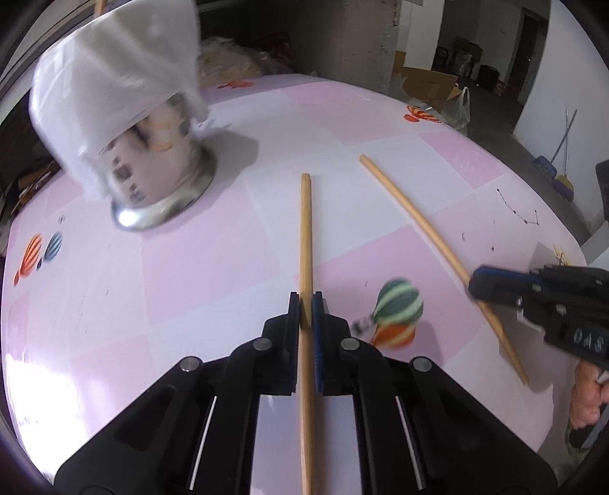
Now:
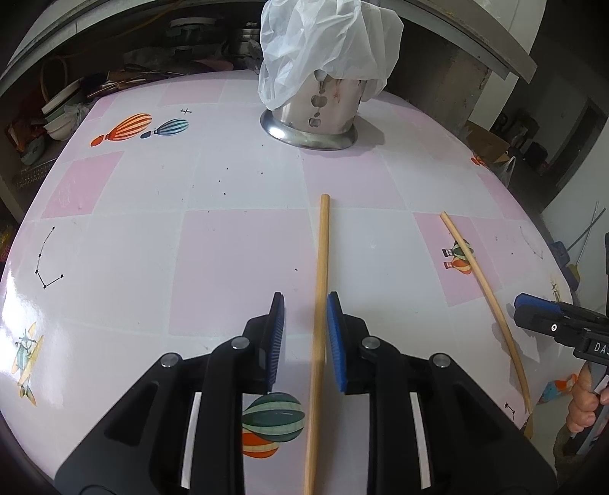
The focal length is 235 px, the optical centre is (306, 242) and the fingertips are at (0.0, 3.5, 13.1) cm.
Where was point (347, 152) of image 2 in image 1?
[202, 203]
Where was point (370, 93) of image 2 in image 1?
[194, 112]
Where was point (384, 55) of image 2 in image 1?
[155, 63]
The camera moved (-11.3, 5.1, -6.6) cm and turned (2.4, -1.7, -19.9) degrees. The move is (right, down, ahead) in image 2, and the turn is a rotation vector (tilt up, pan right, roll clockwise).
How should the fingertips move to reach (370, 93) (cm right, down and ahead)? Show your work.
In image 1: (194, 112)
Lens distortion: too large to triangulate
Estimated depth ≈ 21.5 cm
Right of the camera ≈ 7.1 cm
Down from the camera ≈ -16.4 cm
From the fingertips = (right, down, depth) - fingertips = (7.1, -16.4, 21.5) - (0.0, 3.5, 13.1) = (7.1, -19.9, 8.4) cm
If I closed now, would that point be between the fingertips? no
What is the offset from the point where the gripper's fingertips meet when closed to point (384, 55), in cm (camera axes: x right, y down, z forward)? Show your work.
In image 1: (155, 63)
Lens distortion: too large to triangulate
Estimated depth ≈ 15.4 cm
Right of the camera ≈ 7.2 cm
Down from the camera ≈ -17.0 cm
From the fingertips = (right, down, depth) - fingertips = (7.2, -17.0, 15.4) - (0.0, 3.5, 13.1) = (7.2, -20.5, 2.3) cm
If I closed now, would that point be between the fingertips? no
